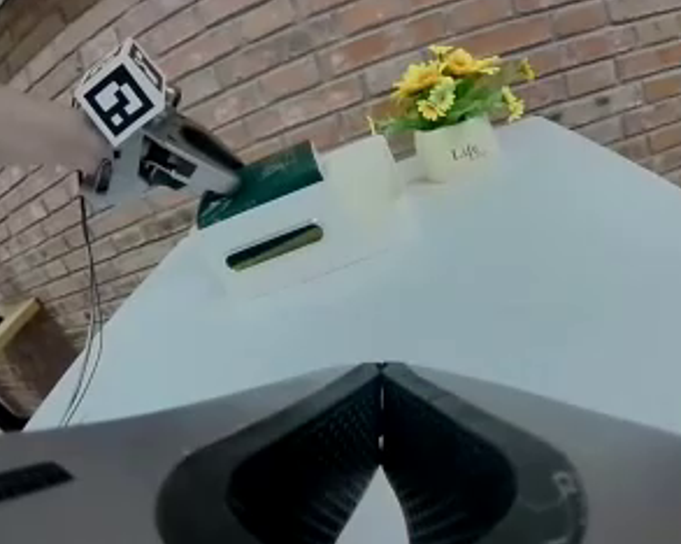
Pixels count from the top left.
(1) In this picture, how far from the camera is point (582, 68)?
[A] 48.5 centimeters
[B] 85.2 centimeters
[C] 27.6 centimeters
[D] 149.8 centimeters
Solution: [A]
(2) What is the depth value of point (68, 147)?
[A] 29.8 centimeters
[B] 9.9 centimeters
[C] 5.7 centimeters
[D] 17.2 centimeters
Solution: [A]
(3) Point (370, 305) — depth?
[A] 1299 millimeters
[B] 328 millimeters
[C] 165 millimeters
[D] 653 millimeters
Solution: [B]
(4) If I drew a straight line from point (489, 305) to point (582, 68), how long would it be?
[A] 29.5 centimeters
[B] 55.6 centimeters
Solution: [B]
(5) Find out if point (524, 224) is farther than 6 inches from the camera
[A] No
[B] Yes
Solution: [B]
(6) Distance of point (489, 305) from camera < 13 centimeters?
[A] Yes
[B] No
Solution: [B]
